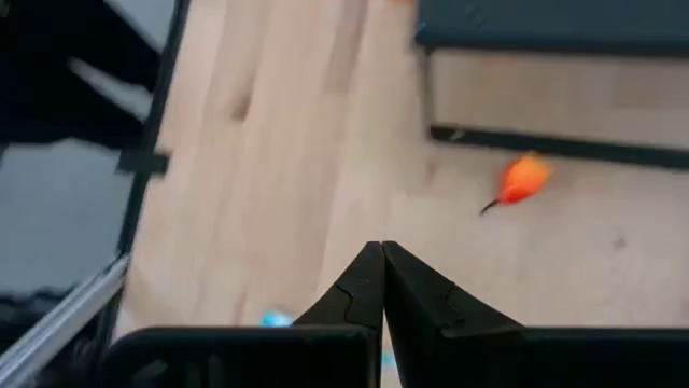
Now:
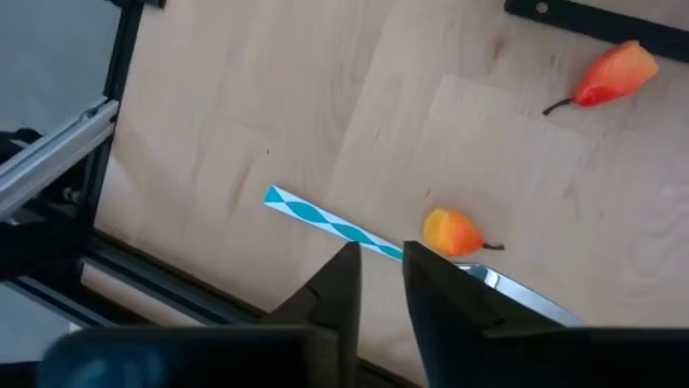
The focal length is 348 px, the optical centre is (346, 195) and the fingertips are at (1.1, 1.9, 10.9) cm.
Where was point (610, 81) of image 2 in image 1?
[519, 184]
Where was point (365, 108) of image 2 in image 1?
[337, 229]
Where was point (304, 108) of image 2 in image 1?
[287, 237]
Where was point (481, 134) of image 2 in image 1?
[434, 237]
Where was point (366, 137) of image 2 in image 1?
[341, 253]
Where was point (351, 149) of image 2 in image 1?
[331, 266]
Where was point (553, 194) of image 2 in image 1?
[508, 275]
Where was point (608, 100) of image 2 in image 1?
[525, 197]
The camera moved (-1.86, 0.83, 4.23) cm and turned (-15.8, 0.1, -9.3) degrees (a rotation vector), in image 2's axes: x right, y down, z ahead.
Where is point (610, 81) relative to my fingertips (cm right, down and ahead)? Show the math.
Same point in image 1: (519, 184)
Lens distortion: small
Without the rotation = (519, 184) rotated by (15.8, -0.1, 9.3) degrees = (532, 115)
Shift in x = 532 − 610 = -78 px
Pixels from centre = 532 − 346 = 186 px
Depth = (focal length × move right − pixels from centre × move ahead) / shift = (348 × (-1.86) − 186 × 4.23) / (-78) = (-647.28 − 786.78) / (-78) = -1434.06 / (-78) = 18.4 cm
Right of the camera ≈ 14.2 cm
Down from the camera ≈ -6.1 cm
From the fingertips = (right, down, depth) − fingertips = (14.2, -6.1, 18.4) − (1.1, 1.9, 10.9) = (13.1, -8.0, 7.5) cm
Between the fingers? no
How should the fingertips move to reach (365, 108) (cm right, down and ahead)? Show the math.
Same point in image 1: (337, 229)
Lens distortion: small
Without the rotation = (337, 229) rotated by (15.8, -0.1, 9.3) degrees = (339, 131)
Shift in x = 339 − 365 = -26 px
Pixels from centre = 339 − 346 = -7 px
Depth = (focal length × move right − pixels from centre × move ahead) / shift = (348 × (-1.86) − (-7) × 4.23) / (-26) = (-647.28 − (-29.61)) / (-26) = -617.67 / (-26) = 23.8 cm
Right of the camera = (x − centre x) × depth / focal length = (365 − 346) × 23.8 / 348 = 1.3 cm
Down from the camera = (y − centre y) × depth / focal length = (108 − 195) × 23.8 / 348 = -6.0 cm
From the fingertips = (right, down, depth) − fingertips = (1.3, -6.0, 23.8) − (1.1, 1.9, 10.9) = (0.2, -7.9, 12.9) cm
Between the fingers? no
